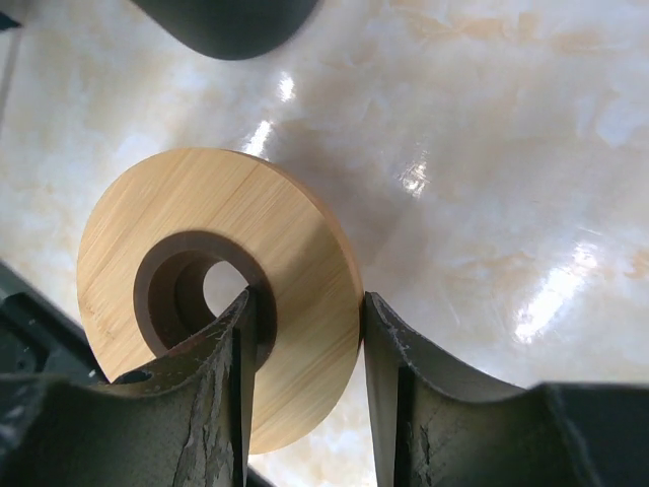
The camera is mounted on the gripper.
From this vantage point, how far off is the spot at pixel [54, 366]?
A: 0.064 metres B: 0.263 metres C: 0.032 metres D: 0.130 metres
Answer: B
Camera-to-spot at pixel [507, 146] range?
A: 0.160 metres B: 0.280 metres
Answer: A
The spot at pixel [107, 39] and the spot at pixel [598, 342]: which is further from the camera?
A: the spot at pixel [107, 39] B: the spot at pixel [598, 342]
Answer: A
